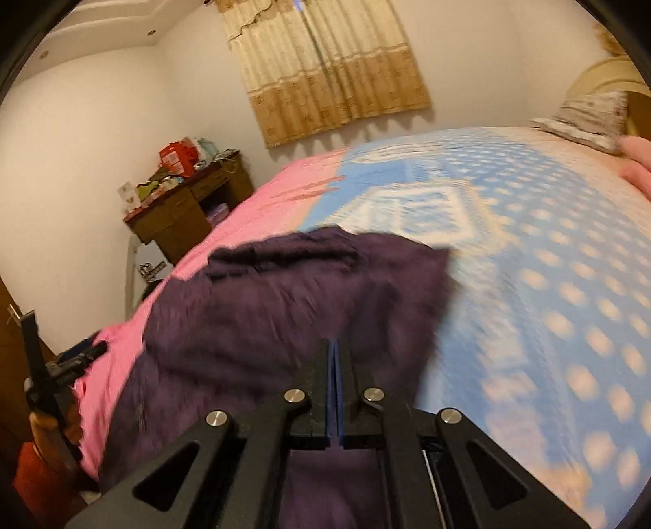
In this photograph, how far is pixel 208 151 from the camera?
203.1cm

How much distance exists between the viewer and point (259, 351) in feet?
0.784

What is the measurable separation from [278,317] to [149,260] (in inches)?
75.34

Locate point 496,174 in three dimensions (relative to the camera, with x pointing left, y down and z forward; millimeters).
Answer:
(-416, -264, 475)

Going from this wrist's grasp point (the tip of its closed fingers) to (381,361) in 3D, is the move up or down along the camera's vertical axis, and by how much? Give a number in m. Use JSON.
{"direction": "down", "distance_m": 0.033}

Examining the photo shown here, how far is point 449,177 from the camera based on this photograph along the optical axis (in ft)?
1.750

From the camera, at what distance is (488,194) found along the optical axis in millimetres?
417

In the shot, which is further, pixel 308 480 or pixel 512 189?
pixel 512 189

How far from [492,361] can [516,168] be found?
591 millimetres

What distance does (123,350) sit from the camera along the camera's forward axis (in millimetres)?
395

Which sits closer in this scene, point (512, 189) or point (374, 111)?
point (512, 189)

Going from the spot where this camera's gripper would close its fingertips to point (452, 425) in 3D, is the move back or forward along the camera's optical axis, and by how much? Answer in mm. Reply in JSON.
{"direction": "back", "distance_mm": 70}

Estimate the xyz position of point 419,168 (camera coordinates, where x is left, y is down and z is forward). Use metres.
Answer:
(-0.264, -0.328, 0.641)

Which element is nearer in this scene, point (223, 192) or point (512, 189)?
point (512, 189)

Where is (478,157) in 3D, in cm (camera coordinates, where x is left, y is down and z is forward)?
(-46.2, -38.1, 59.8)

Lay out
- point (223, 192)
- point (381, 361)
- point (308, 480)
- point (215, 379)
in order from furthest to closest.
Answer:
1. point (223, 192)
2. point (215, 379)
3. point (381, 361)
4. point (308, 480)

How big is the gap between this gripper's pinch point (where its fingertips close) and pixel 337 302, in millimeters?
123

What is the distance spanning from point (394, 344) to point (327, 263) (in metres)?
0.153

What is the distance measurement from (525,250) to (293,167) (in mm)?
1147

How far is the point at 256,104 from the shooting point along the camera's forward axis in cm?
176.7

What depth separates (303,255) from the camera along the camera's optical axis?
36.1 cm

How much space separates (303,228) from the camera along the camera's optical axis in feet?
1.739

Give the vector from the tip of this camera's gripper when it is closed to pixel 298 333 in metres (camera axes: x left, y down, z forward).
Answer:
(0.031, 0.015, 0.111)

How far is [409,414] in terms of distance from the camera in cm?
6.6

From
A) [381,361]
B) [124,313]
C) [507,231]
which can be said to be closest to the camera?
[381,361]

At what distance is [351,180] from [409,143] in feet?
1.541

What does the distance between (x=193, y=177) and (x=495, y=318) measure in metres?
2.055
